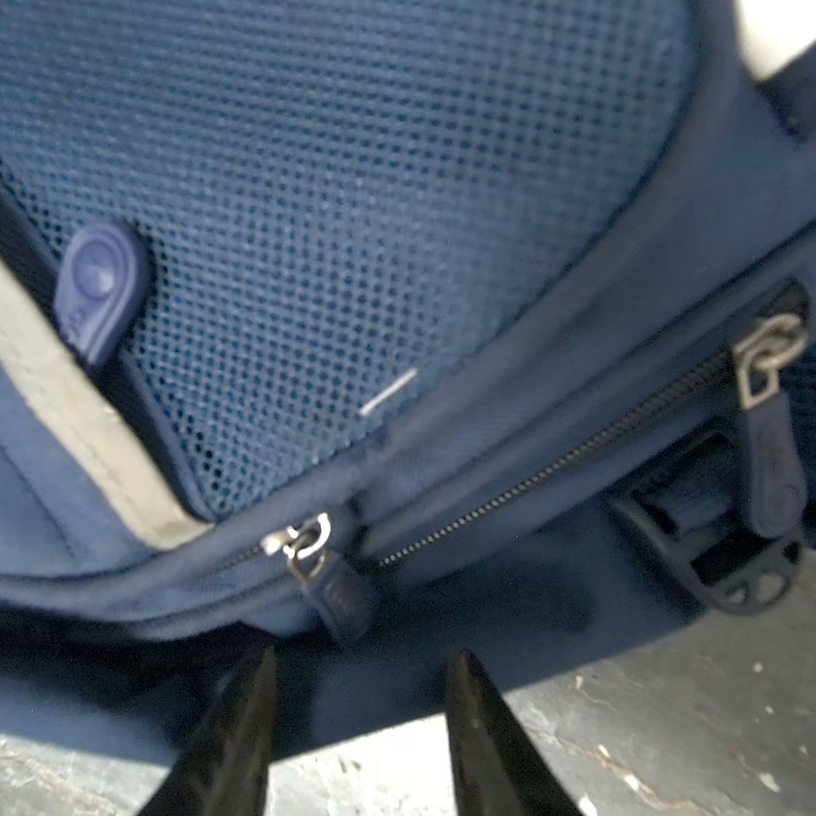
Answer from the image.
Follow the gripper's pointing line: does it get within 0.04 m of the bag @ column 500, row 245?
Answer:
no
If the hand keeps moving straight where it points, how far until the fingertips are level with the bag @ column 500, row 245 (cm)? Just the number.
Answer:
0.8
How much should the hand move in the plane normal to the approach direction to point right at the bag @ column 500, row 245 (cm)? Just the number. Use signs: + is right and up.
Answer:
(2.1, 7.7)
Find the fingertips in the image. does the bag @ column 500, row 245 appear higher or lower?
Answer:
higher
